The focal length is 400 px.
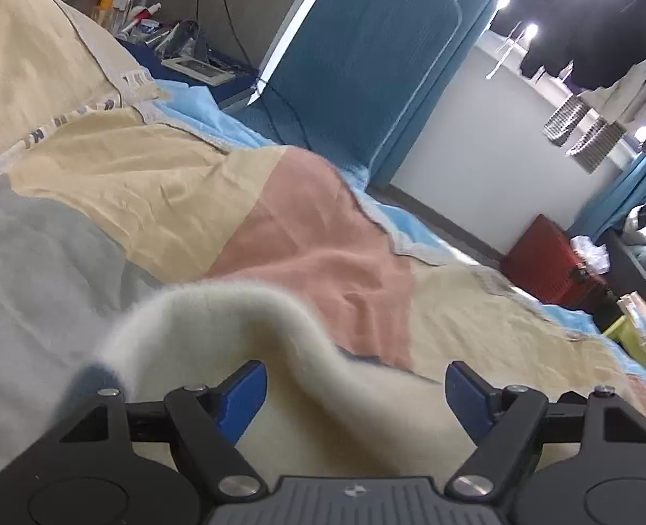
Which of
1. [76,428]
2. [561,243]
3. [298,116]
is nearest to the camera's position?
[76,428]

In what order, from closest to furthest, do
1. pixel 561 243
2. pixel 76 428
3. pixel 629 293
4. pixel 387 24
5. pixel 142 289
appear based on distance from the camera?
pixel 76 428 → pixel 142 289 → pixel 387 24 → pixel 629 293 → pixel 561 243

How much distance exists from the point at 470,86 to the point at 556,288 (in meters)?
1.107

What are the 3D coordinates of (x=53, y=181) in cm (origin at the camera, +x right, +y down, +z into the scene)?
(-18.8, -5.7, 22.8)

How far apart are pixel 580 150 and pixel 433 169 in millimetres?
870

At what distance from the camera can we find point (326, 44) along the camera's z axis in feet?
3.227

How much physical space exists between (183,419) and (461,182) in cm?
222.2

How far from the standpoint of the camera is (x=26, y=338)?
15.8cm

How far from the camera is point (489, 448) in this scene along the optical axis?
0.223ft

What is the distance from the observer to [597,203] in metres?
1.935

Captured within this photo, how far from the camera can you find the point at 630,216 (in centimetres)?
163.4

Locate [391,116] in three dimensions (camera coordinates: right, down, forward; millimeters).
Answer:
(185, -408, 1047)

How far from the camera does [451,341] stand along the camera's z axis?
31.8cm

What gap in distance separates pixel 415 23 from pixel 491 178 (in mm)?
1340

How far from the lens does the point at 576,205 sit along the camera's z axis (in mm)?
2026

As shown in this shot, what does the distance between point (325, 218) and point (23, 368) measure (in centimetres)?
24.6

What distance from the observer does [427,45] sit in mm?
940

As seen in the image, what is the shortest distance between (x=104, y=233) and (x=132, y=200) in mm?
31

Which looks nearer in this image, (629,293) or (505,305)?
(505,305)

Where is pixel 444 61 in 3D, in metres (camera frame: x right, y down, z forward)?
(0.565, -0.977, 1.689)

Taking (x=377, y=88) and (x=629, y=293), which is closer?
(x=377, y=88)

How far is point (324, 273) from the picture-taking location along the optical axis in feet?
0.973

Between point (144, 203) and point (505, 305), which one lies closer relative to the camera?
point (144, 203)
